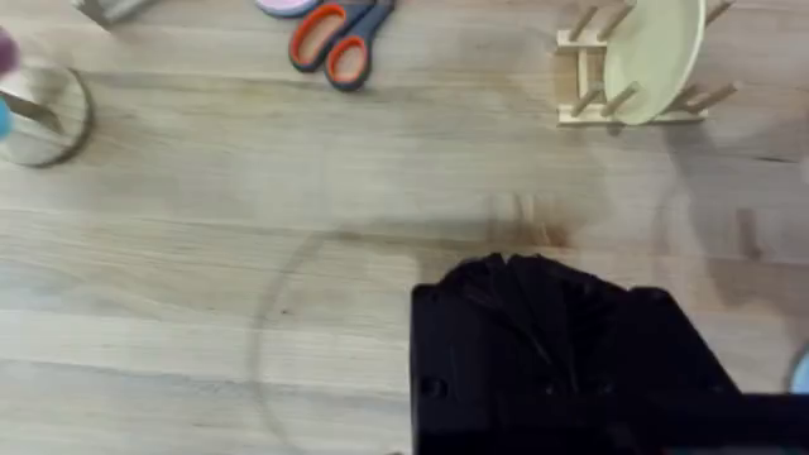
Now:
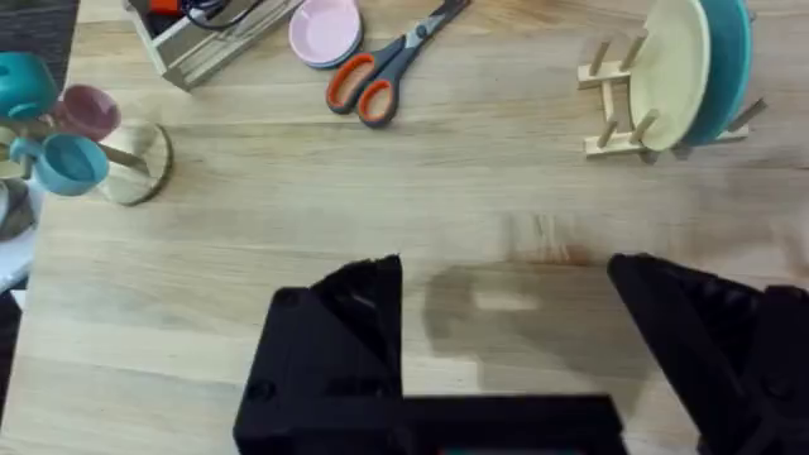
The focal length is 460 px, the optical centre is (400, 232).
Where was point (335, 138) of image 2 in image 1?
[299, 100]
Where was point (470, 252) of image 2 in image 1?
[449, 230]
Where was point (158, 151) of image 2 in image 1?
[73, 101]
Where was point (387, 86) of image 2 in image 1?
[359, 44]
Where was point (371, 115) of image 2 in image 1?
[341, 76]
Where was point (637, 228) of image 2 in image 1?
[612, 209]
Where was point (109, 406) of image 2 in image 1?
[25, 406]
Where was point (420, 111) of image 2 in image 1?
[396, 76]
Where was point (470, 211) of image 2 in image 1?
[449, 188]
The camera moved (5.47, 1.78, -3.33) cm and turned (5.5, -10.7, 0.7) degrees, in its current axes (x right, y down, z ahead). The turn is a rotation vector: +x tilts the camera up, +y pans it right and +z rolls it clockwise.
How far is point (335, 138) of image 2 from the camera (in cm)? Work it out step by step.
Same point in image 1: (299, 100)
Lens distortion: small
With the camera's turn undone = (299, 100) rotated by (-5.5, 10.7, -0.7) degrees = (387, 150)
Parallax in x = 387 − 335 = 52 px
Pixels from centre = 387 − 400 = -13 px
Depth = (focal length × move right − pixels from centre × move ahead) / parallax = (460 × 5.47 − (-13) × (-3.33)) / 52 = (2516.2 − 43.29) / 52 = 2472.91 / 52 = 47.6 cm
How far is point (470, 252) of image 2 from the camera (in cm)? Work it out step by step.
Same point in image 1: (449, 230)
Lens distortion: small
With the camera's turn undone = (449, 230) rotated by (-5.5, 10.7, -0.7) degrees = (539, 274)
Parallax in x = 539 − 470 = 69 px
Pixels from centre = 539 − 400 = 139 px
Depth = (focal length × move right − pixels from centre × move ahead) / parallax = (460 × 5.47 − 139 × (-3.33)) / 69 = (2516.2 − (-462.87)) / 69 = 2979.07 / 69 = 43.2 cm
